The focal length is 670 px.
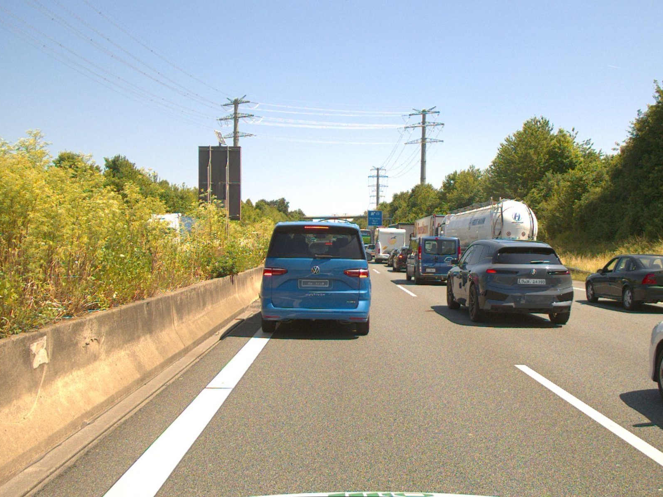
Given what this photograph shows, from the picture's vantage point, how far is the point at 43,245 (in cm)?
574

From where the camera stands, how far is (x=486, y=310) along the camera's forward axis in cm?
1350

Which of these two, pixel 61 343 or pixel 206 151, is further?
pixel 206 151

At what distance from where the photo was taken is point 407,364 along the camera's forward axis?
8.69 metres

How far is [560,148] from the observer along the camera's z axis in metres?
72.6

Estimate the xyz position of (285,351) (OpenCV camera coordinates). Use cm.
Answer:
(-66, 142, 974)

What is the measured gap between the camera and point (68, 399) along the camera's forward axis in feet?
18.7

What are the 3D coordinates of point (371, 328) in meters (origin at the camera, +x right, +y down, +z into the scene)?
(0.68, 1.31, 11.48)

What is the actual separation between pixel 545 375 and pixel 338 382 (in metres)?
2.59

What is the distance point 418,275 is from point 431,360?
1891 centimetres

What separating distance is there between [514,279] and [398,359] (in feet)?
15.8

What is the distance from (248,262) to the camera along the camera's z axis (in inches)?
709

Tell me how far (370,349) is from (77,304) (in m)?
4.60

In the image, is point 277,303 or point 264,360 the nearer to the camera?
point 264,360

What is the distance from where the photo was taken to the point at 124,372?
23.4 ft

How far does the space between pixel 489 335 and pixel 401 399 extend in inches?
211

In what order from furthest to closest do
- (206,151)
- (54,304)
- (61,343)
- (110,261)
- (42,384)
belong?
(206,151) > (110,261) > (54,304) > (61,343) > (42,384)

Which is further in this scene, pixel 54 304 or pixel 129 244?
pixel 129 244

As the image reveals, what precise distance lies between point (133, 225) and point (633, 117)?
1707 inches

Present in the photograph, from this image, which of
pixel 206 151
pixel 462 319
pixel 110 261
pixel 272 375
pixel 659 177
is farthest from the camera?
pixel 659 177

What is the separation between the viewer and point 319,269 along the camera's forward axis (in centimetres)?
1083

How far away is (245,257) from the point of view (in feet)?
58.3

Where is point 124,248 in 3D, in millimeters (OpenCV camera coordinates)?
(-2436, 4, 7952)
